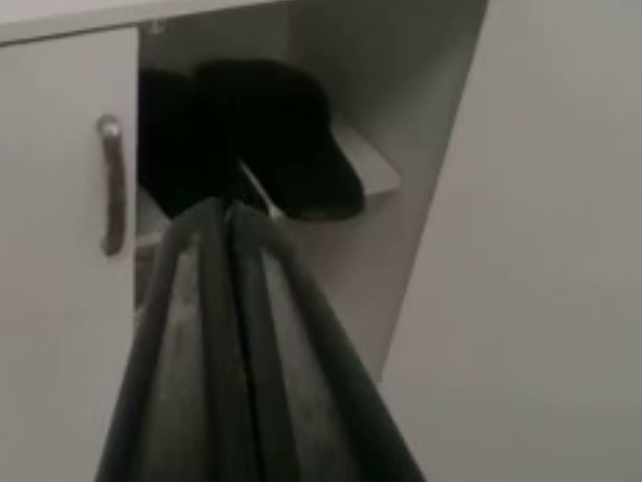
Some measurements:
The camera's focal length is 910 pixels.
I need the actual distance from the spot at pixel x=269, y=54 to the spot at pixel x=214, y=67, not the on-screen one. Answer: About 9.2 cm.
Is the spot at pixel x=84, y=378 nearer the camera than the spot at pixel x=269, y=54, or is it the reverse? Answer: The spot at pixel x=84, y=378.
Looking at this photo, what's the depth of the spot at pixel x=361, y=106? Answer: About 84.4 cm.
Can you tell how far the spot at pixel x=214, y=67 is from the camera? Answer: About 83.9 cm.
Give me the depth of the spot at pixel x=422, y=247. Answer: About 80.9 cm.
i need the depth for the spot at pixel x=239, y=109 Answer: About 81.4 cm.
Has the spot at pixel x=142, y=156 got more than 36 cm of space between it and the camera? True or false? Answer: True.
